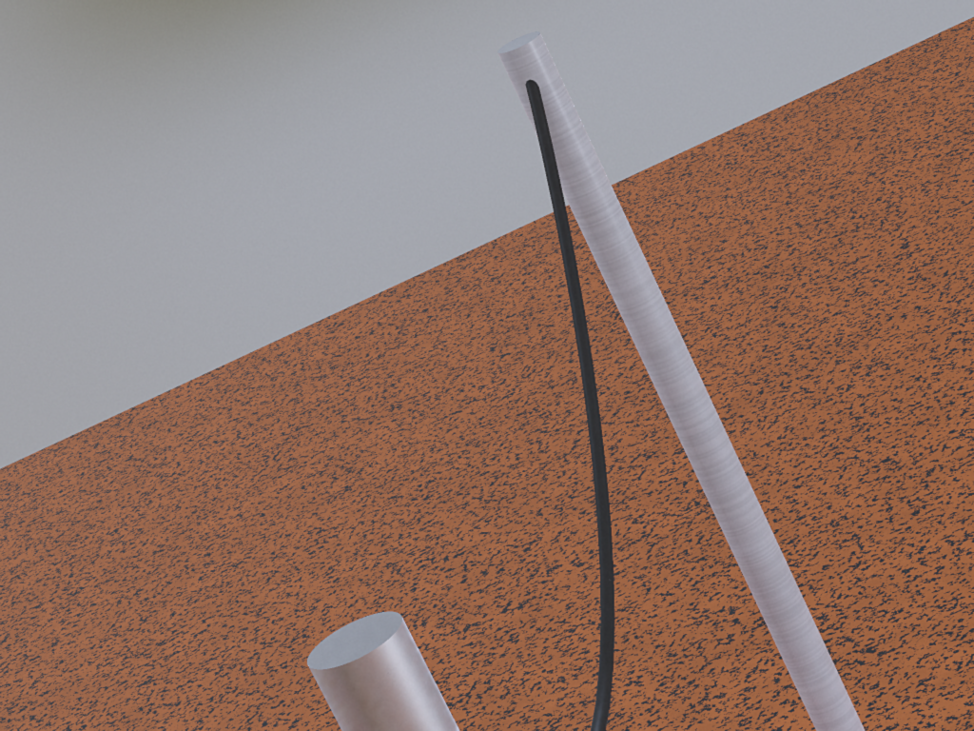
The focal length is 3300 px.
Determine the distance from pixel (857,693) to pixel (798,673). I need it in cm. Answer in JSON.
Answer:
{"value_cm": 206}
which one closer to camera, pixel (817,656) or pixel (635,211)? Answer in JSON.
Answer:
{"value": "pixel (817,656)"}
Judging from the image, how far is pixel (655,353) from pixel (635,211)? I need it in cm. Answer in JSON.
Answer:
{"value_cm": 407}
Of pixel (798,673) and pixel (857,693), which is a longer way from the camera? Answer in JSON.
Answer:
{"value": "pixel (857,693)"}
